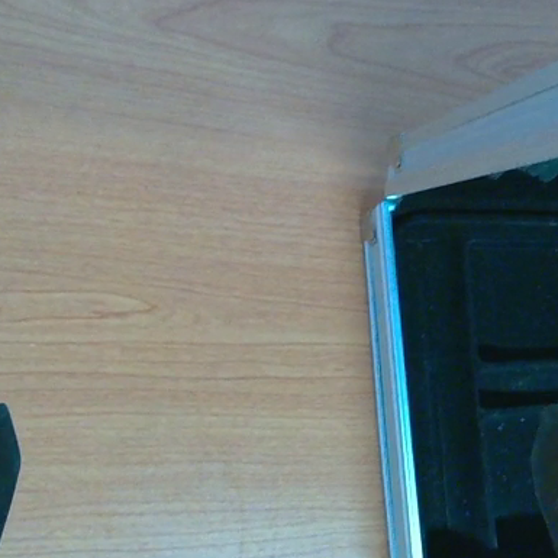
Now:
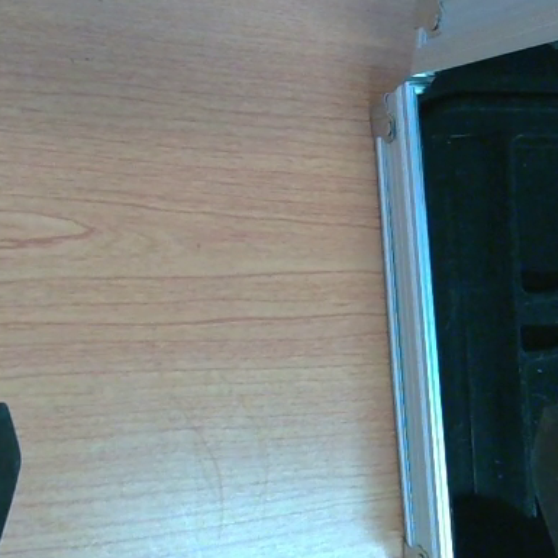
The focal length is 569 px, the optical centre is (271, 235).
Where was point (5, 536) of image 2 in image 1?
[78, 537]
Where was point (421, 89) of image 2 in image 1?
[392, 207]
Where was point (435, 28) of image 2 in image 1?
[399, 166]
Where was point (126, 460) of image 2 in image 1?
[171, 483]
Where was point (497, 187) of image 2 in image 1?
[457, 281]
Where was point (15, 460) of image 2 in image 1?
on the gripper
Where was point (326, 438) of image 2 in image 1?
[326, 476]
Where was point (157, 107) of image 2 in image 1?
[203, 220]
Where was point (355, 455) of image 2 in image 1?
[349, 492]
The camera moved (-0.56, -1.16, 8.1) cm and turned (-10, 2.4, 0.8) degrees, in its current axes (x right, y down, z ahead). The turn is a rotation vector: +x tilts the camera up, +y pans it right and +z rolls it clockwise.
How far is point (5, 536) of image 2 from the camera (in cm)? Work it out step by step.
In image 1: (78, 537)
Lens distortion: small
With the camera's turn undone = (78, 537) rotated by (10, -2.4, -0.8) degrees = (69, 425)
Shift in y = 425 - 536 = -111 px
Pixels from centre = 425 - 235 = 190 px
Depth = (focal length * move down - pixels from centre * move ahead) / shift = (569 * (-1.16) - 190 * 8.1) / (-111) = (-660.04 - 1539) / (-111) = -2199.04 / (-111) = 19.8 cm
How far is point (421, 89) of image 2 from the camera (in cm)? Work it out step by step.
In image 1: (392, 207)
Lens distortion: small
With the camera's turn undone = (392, 207) rotated by (10, -2.4, -0.8) degrees = (369, 105)
Shift in x = 369 - 421 = -52 px
Pixels from centre = 369 - 271 = 98 px
Depth = (focal length * move right - pixels from centre * move ahead) / shift = (569 * (-0.56) - 98 * 8.1) / (-52) = (-318.64 - 793.8) / (-52) = -1112.44 / (-52) = 21.4 cm
